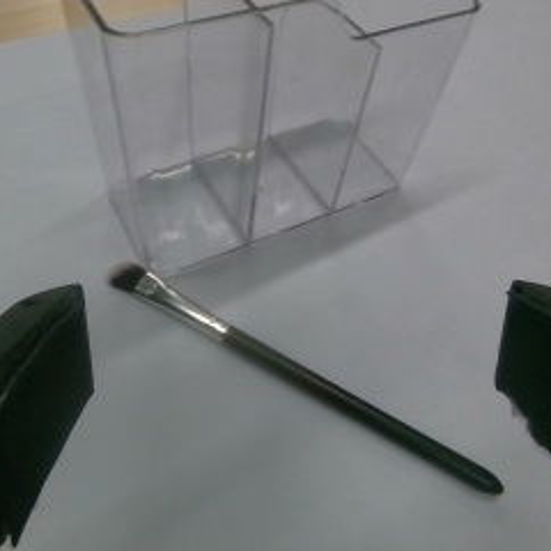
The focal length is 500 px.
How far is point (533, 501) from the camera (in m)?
0.161
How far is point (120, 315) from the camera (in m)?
0.191
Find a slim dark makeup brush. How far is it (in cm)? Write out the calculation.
Position in the image: (299, 377)
Edge pixels: (116, 270), (500, 485)
Size in pixels = √((500 - 116)² + (485 - 270)²) = 440 px
True size ≈ 15.7 cm
Distance from the camera = focal length × true size / size in pixels = 500 × 15.7 / 440 = 17.8 cm
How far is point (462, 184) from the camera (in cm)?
24.2
